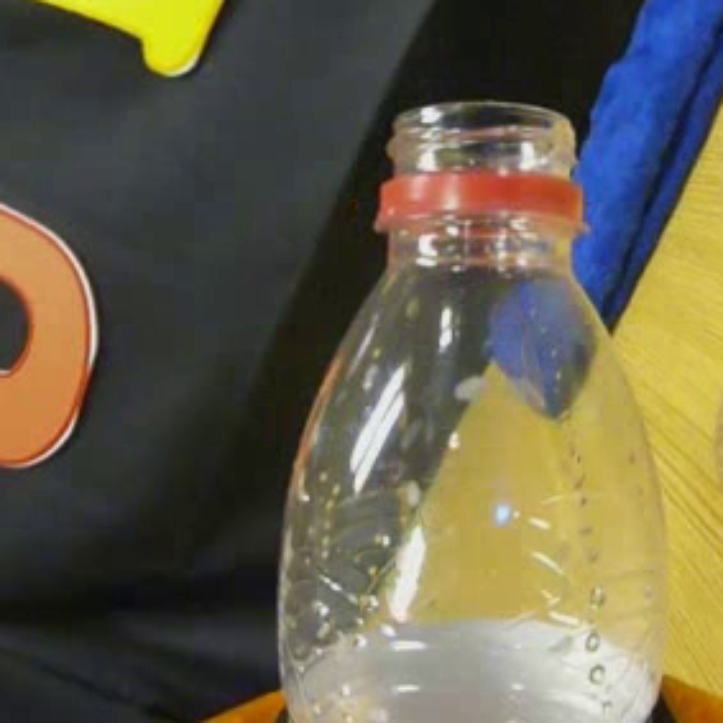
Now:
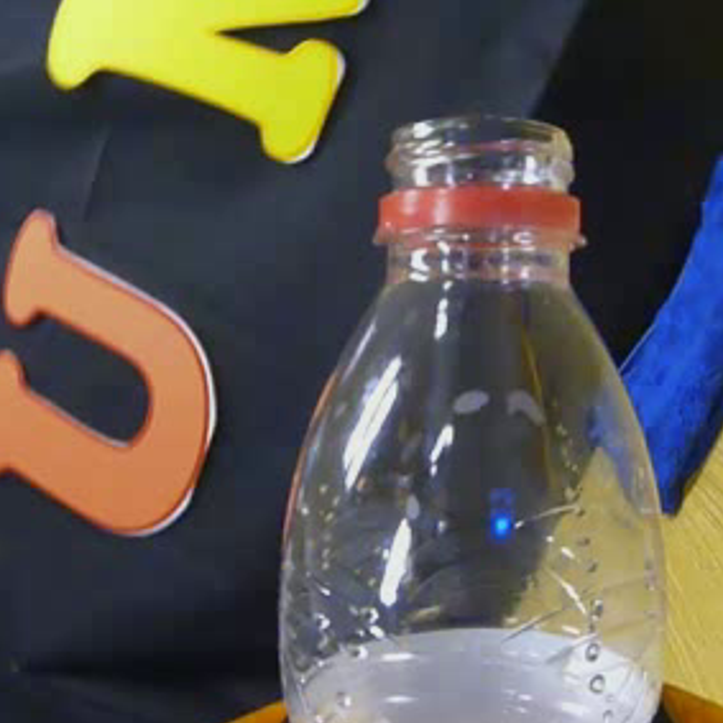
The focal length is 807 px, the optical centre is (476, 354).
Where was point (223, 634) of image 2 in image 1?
[119, 568]
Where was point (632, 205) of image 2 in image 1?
hidden
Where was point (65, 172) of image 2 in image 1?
out of view
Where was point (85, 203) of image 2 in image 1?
out of view
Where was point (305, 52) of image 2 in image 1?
out of view
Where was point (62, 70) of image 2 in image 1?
out of view
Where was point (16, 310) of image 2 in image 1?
out of view
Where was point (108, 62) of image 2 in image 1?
out of view
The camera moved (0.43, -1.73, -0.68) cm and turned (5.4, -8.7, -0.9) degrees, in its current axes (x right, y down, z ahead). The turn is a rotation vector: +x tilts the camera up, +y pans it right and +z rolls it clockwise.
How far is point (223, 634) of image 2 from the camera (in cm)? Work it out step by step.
Same point in image 1: (119, 568)
Lens distortion: too large to triangulate
Depth by eye ≈ 72.2 cm
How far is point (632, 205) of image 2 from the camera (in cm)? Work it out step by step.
Same point in image 1: hidden, so can't triangulate
Depth by eye ≈ 59.9 cm
